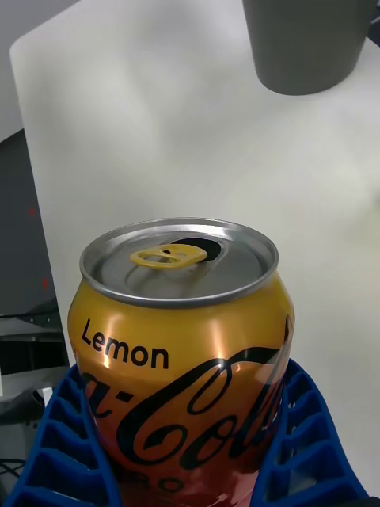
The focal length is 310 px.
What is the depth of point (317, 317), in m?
0.365
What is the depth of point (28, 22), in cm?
138.0
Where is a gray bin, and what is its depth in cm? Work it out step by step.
Position in the image: (309, 47)
Opposite edges: (251, 47), (362, 47)
Span in the image = 362 - 251 = 111 px
True span ≈ 15.9 cm
Depth = focal length * true span / span in the image = 310 * 15.9 / 111 = 44.4 cm
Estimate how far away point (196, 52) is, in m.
0.605
